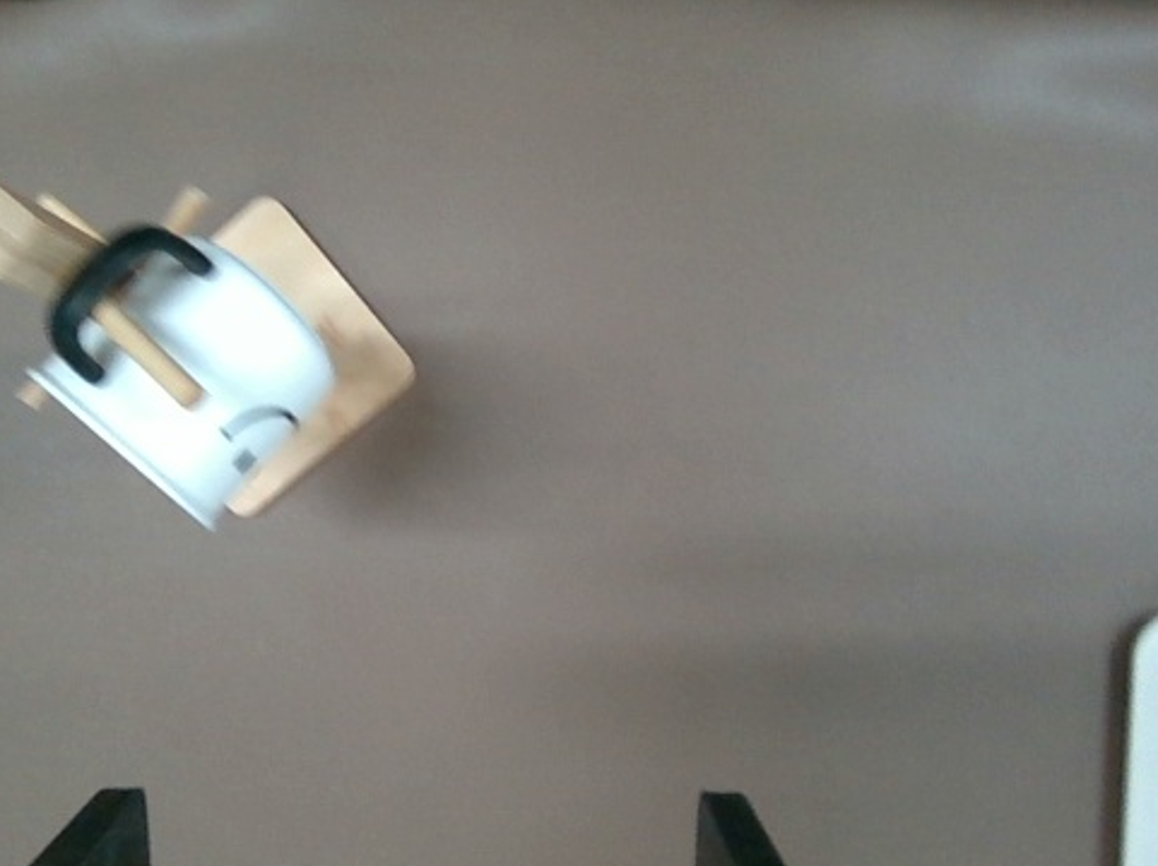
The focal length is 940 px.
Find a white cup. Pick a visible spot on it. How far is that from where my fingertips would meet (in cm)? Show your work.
Where the fingertips would meet: at (423, 841), depth ≈ 16.4 cm
White cup: at (241, 340), depth ≈ 35.9 cm
Ahead = object depth − fingertip depth = 35.9 − 16.4 = 19.5 cm
Right of the fingertips ≈ -8.2 cm
Down from the fingertips ≈ -11.9 cm
Total distance = √(ahead² + right² + down²) = √(19.5² + (-8.2)² + (-11.9)²) = 24.3 cm
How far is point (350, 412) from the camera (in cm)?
63.7
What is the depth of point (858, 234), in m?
0.631
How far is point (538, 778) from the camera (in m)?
0.642
